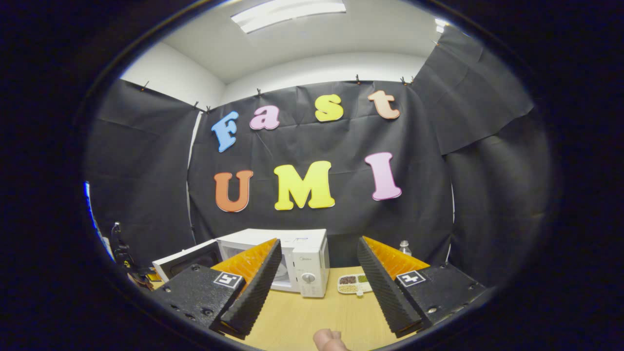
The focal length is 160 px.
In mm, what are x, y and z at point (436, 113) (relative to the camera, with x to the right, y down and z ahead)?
(788, -475, 688)

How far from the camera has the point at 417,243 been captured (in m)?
0.69

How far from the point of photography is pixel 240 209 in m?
0.88

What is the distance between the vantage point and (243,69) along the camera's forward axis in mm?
1511

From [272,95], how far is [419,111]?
1.09 metres

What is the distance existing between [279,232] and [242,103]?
1107 mm

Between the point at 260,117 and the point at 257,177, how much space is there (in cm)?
49.0

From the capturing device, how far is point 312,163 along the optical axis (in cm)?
90.2

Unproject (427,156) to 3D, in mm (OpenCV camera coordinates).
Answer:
(693, -157, 761)

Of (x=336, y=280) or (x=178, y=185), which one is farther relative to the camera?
(x=178, y=185)

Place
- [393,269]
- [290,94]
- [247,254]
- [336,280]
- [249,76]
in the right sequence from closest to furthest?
[393,269]
[247,254]
[336,280]
[290,94]
[249,76]

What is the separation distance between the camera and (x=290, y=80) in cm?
143.5

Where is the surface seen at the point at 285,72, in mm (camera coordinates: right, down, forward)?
(-339, -1496, 1493)

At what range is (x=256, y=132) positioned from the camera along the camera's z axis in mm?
972

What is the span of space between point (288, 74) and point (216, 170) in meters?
1.50

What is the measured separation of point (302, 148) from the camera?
3.050 feet

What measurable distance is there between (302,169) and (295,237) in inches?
18.26

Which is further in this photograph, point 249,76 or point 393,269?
point 249,76

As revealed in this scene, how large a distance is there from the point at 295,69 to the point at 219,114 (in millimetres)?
1156

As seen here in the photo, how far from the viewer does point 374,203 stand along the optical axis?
2.579 ft

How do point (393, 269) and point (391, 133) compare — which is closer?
point (393, 269)

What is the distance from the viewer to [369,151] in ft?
2.81

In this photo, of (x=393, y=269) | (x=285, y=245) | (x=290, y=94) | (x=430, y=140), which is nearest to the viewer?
(x=393, y=269)
